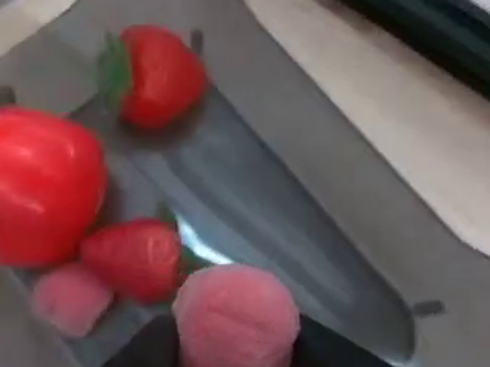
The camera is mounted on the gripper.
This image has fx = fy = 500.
Operator: will need to grip the red strawberry at x=131, y=251, how wide is it
Robot: 3.7 centimetres
